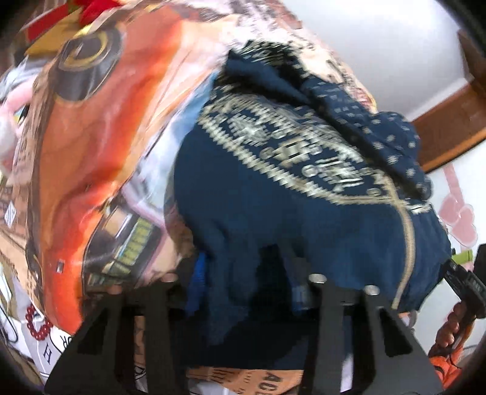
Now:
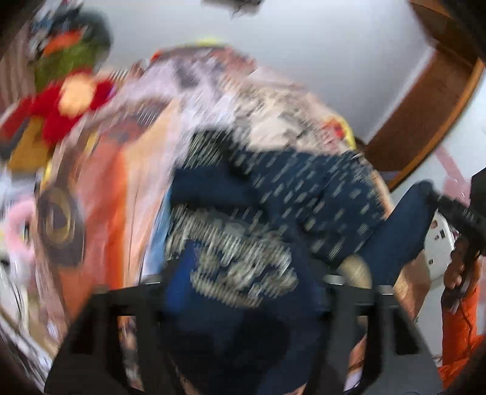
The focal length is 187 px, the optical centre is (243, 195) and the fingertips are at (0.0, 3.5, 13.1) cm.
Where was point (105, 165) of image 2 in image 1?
[164, 21]
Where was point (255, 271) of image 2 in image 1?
[312, 150]
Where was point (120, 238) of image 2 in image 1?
[152, 87]
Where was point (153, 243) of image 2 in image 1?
[186, 108]
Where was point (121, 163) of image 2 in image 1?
[180, 27]
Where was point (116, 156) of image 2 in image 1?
[177, 21]
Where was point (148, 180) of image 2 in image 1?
[200, 53]
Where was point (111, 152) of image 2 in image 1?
[173, 16]
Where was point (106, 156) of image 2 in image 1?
[167, 17]
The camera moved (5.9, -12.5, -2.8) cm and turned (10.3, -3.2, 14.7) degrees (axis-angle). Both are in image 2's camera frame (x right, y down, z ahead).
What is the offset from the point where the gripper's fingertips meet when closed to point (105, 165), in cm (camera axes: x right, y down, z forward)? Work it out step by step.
In image 1: (164, 21)
Lens distortion: too large to triangulate
Estimated depth: about 22.6 cm
Right of the camera: about -21.2 cm
Down from the camera: about -4.6 cm
From the fingertips = (right, down, depth) - fingertips = (-21.2, -4.6, 22.6) - (0.0, 3.5, 13.1) = (-21.2, -8.1, 9.5) cm
Between the fingers? no
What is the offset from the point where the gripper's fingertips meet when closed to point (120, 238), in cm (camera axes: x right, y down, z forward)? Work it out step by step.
In image 1: (152, 87)
Lens distortion: too large to triangulate
Estimated depth: about 22.1 cm
Right of the camera: about -17.7 cm
Down from the camera: about 6.2 cm
From the fingertips = (right, down, depth) - fingertips = (-17.7, 6.2, 22.1) - (0.0, 3.5, 13.1) = (-17.7, 2.7, 9.0) cm
Between the fingers? no
